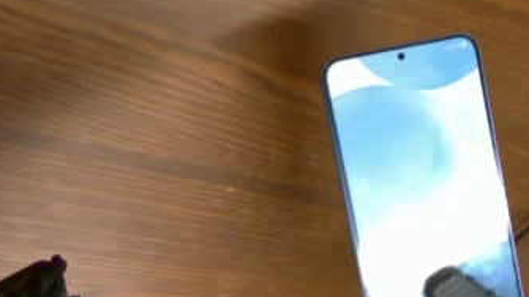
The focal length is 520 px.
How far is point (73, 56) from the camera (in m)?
0.272
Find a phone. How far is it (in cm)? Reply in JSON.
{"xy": [408, 106], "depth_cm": 23.7}
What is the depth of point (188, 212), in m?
0.326
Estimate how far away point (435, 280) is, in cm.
23.9
